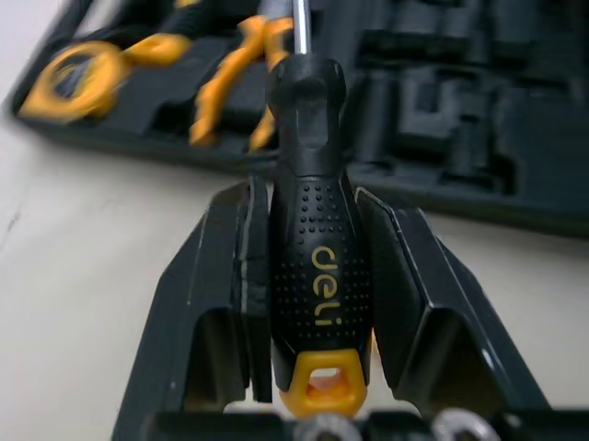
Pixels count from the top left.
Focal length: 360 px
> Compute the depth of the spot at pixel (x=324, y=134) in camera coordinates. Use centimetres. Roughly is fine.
8 centimetres
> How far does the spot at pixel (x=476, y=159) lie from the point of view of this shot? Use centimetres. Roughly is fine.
19 centimetres
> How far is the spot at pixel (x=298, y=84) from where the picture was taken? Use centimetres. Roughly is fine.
9 centimetres
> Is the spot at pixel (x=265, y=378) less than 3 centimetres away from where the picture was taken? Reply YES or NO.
NO
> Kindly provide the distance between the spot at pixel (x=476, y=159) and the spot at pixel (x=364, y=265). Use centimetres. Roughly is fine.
15 centimetres
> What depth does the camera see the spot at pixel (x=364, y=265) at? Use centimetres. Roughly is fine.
7 centimetres
